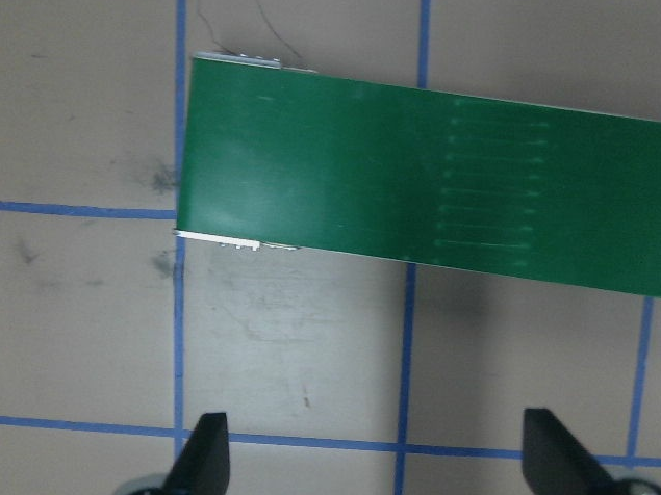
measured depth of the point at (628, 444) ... 0.507 meters.
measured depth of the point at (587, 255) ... 0.419 meters.
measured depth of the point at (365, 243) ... 0.424 meters.
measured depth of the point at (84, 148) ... 0.501 meters.
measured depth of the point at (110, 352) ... 0.522 meters.
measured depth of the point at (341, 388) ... 0.514 meters.
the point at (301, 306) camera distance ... 0.507 meters.
